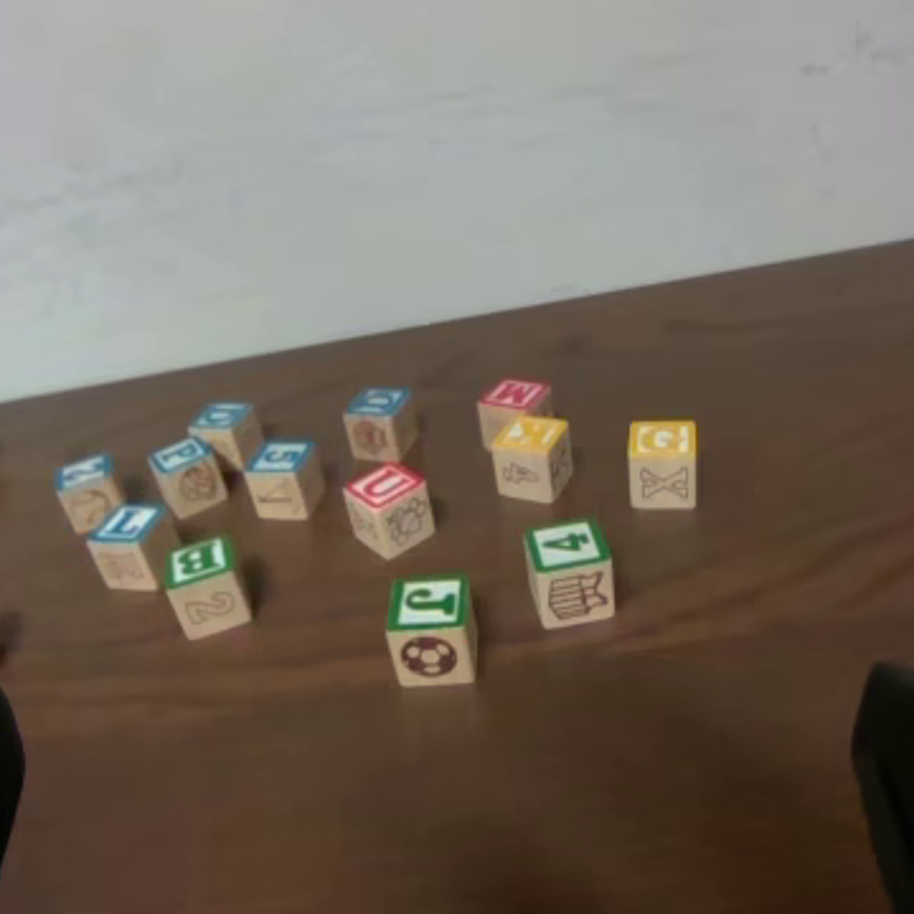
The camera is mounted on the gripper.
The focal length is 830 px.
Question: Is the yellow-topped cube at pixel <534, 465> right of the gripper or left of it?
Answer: right

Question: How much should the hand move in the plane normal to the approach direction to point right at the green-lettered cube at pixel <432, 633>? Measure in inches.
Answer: 0.1 in right, then 4.6 in down

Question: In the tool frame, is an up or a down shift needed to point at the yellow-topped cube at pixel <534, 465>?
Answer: down

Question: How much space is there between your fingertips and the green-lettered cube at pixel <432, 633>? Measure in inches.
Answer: 8.5 in

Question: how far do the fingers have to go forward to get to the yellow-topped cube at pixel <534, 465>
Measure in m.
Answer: 0.289 m

